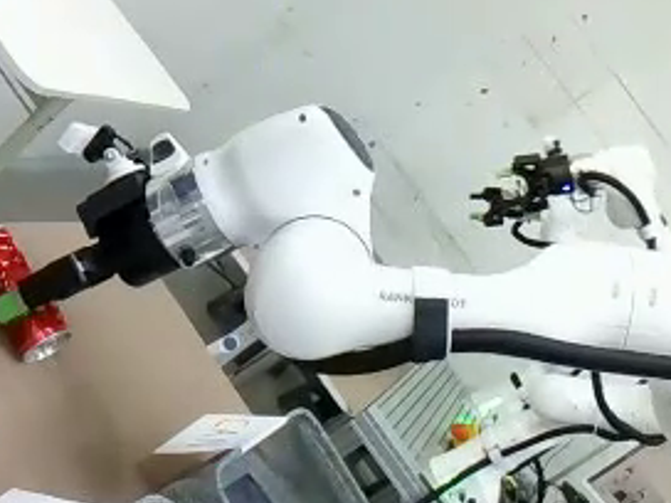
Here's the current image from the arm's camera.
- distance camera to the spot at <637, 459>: 2.7 metres
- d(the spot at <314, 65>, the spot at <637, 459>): 2.0 metres
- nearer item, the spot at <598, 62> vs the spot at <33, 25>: the spot at <33, 25>
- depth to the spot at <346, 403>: 1.9 metres
